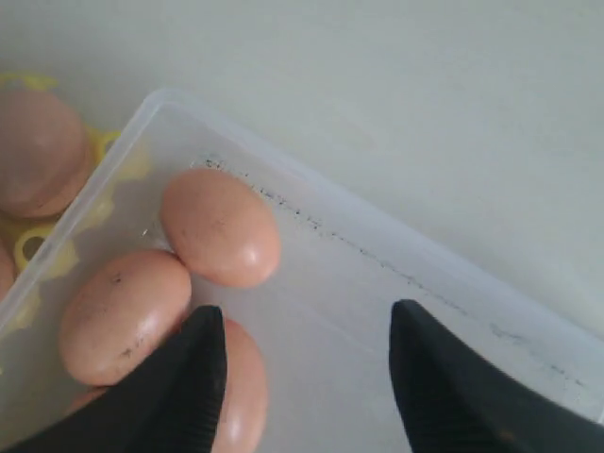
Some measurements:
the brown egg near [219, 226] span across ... 5.5 cm
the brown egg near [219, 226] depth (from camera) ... 18.3 cm
